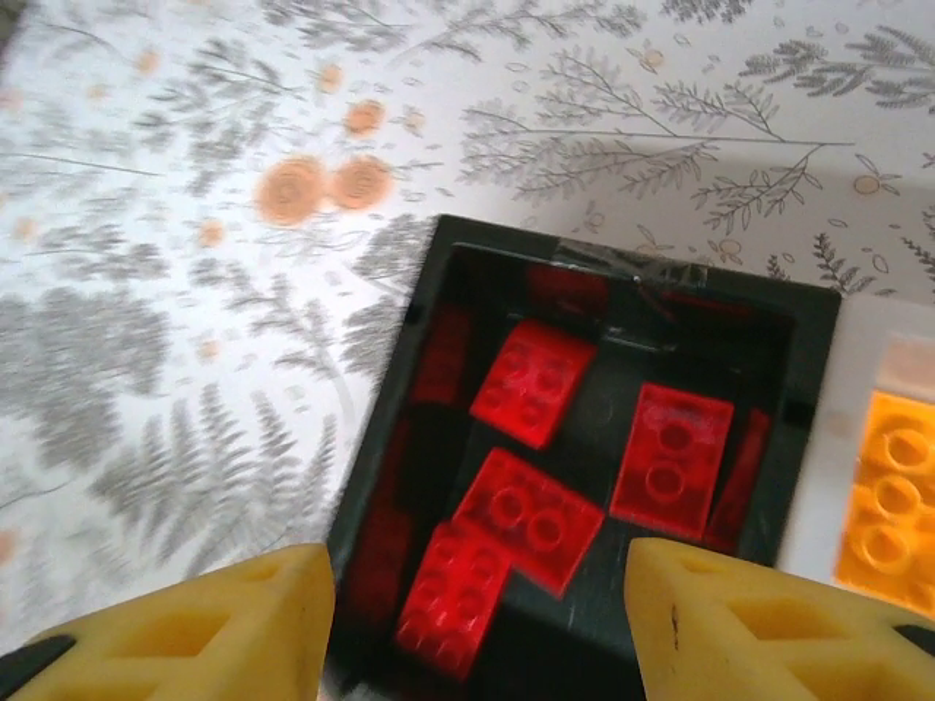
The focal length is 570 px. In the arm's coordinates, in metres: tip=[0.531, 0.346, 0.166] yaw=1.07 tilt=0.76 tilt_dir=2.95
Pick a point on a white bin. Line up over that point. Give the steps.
White bin: at (877, 351)
Spot straight below the gripper: (570, 535)
Error right in the image ≈ 0.087 m
Error up in the image ≈ 0.045 m
Image right, in the arm's axes = (cos(yaw), sin(yaw)) = (cos(1.07), sin(1.07)) = (0.480, 0.877)
Image up, in the arm's axes = (-sin(yaw), cos(yaw)) = (-0.877, 0.480)
Move = error right · image right + error up · image up = 0.087 · (0.480, 0.877) + 0.045 · (-0.877, 0.480) = (0.002, 0.098) m
New position = tip + move = (0.531, 0.346) + (0.002, 0.098) = (0.533, 0.444) m
Distance to move = √(0.002² + 0.098²) = 0.098 m
Lined up before moving (within 0.02 m)? 0.098 ≥ 0.02, so no
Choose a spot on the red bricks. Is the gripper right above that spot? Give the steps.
Red bricks: at (529, 514)
Spot straight below the gripper: (570, 535)
Error right in the image ≈ -0.015 m
Error up in the image ≈ 0.007 m
Image right, in the arm's axes = (cos(yaw), sin(yaw)) = (cos(1.07), sin(1.07)) = (0.480, 0.877)
Image up, in the arm's axes = (-sin(yaw), cos(yaw)) = (-0.877, 0.480)
Move = error right · image right + error up · image up = -0.015 · (0.480, 0.877) + 0.007 · (-0.877, 0.480) = (-0.013, -0.010) m
New position = tip + move = (0.531, 0.346) + (-0.013, -0.010) = (0.518, 0.336) m
Distance to move = √((-0.013)² + (-0.010)²) = 0.016 m
Lined up (within 0.02 m)? 0.016 < 0.02, so yes
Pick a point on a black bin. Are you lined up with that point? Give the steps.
Black bin: at (643, 281)
Spot straight below the gripper: (570, 535)
Error right in the image ≈ 0.033 m
Error up in the image ≈ 0.071 m
Image right, in the arm's axes = (cos(yaw), sin(yaw)) = (cos(1.07), sin(1.07)) = (0.480, 0.877)
Image up, in the arm's axes = (-sin(yaw), cos(yaw)) = (-0.877, 0.480)
Move = error right · image right + error up · image up = 0.033 · (0.480, 0.877) + 0.071 · (-0.877, 0.480) = (-0.046, 0.063) m
New position = tip + move = (0.531, 0.346) + (-0.046, 0.063) = (0.485, 0.409) m
Distance to move = √((-0.046)² + 0.063²) = 0.078 m
Lined up (within 0.02 m)? 0.078 ≥ 0.02, so no
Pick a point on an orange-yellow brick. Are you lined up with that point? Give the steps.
Orange-yellow brick: at (891, 504)
Spot straight below the gripper: (570, 535)
Error right in the image ≈ 0.103 m
Error up in the image ≈ 0.007 m
Image right, in the arm's axes = (cos(yaw), sin(yaw)) = (cos(1.07), sin(1.07)) = (0.480, 0.877)
Image up, in the arm's axes = (-sin(yaw), cos(yaw)) = (-0.877, 0.480)
Move = error right · image right + error up · image up = 0.103 · (0.480, 0.877) + 0.007 · (-0.877, 0.480) = (0.043, 0.094) m
New position = tip + move = (0.531, 0.346) + (0.043, 0.094) = (0.574, 0.440) m
Distance to move = √(0.043² + 0.094²) = 0.103 m
Lined up (within 0.02 m)? 0.103 ≥ 0.02, so no
